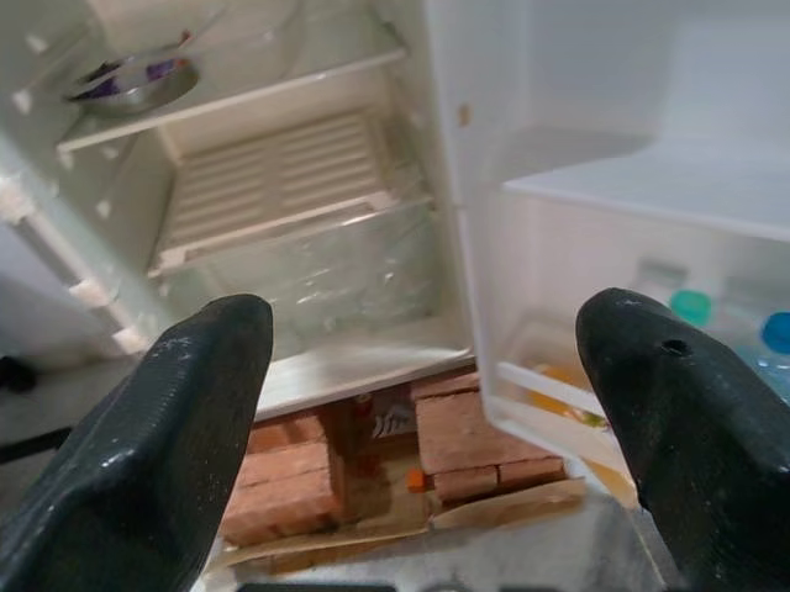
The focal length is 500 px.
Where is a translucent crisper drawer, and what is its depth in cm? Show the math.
Pixel: (289, 178)
Edge pixels: (165, 217), (385, 155)
Apparent span = √((385 - 165)² + (217 - 155)²) = 229 px
Actual span ≈ 32.1 cm
Distance = focal length · actual span / apparent span = 500 · 32.1 / 229 = 70.1 cm
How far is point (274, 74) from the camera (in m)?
0.569
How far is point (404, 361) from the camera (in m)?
0.765
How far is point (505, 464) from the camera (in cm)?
74.5
